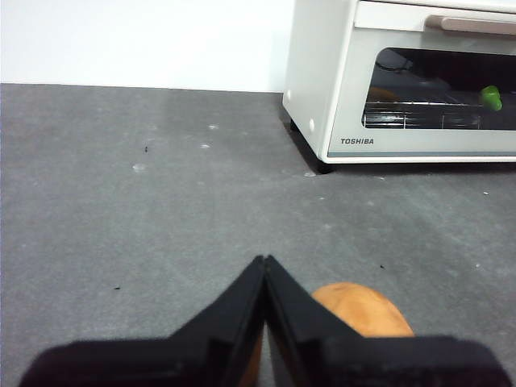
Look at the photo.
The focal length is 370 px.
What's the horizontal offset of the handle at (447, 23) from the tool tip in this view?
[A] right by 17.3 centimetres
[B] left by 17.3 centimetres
[A]
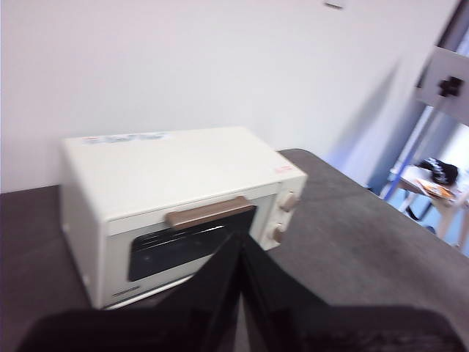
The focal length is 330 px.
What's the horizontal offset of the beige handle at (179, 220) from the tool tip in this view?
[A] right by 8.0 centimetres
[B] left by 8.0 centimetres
[B]
